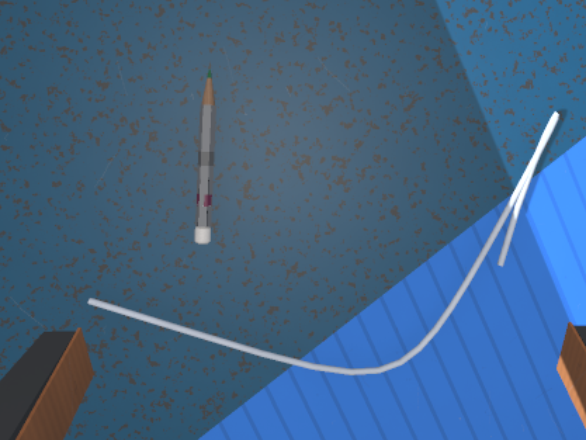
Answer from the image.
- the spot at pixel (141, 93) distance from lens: 301mm
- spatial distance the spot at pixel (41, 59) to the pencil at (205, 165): 101mm
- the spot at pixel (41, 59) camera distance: 298mm
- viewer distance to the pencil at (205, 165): 298mm
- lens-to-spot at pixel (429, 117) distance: 303mm
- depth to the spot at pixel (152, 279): 315mm
